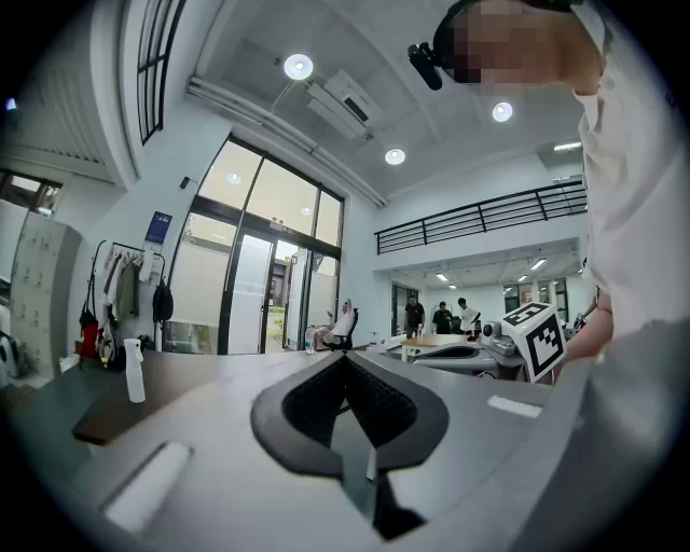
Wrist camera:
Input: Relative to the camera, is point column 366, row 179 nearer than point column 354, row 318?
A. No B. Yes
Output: A. No
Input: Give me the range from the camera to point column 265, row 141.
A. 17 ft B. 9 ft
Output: B. 9 ft
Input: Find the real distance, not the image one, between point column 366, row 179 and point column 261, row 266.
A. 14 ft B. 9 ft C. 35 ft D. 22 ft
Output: A. 14 ft
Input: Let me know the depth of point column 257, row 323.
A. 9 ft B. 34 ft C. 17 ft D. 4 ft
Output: A. 9 ft
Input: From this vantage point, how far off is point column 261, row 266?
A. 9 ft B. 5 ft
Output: A. 9 ft
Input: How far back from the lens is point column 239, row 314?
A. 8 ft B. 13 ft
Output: A. 8 ft
